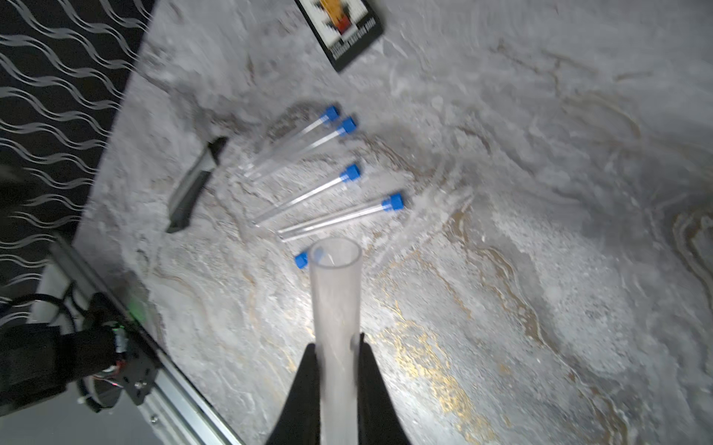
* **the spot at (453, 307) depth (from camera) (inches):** 9
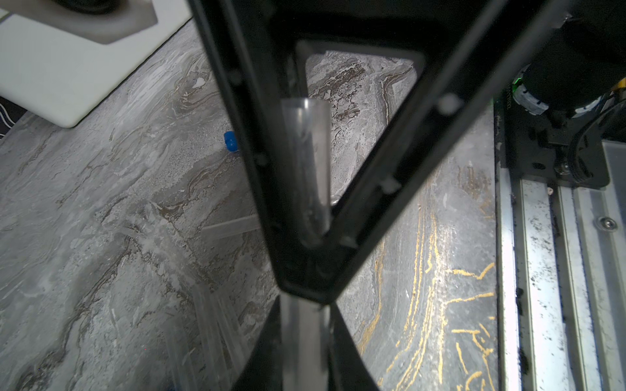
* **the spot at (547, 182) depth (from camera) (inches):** 8
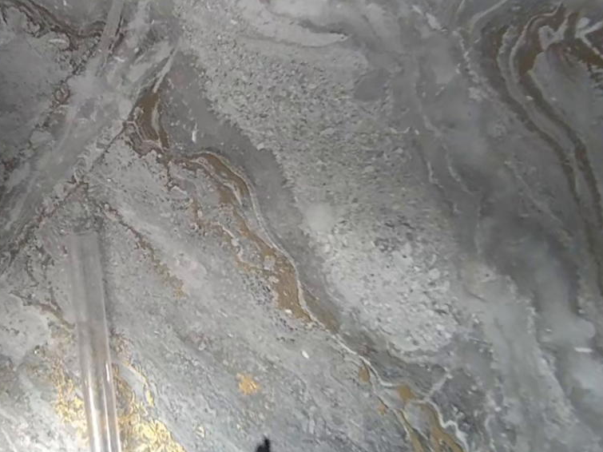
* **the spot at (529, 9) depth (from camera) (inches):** 10
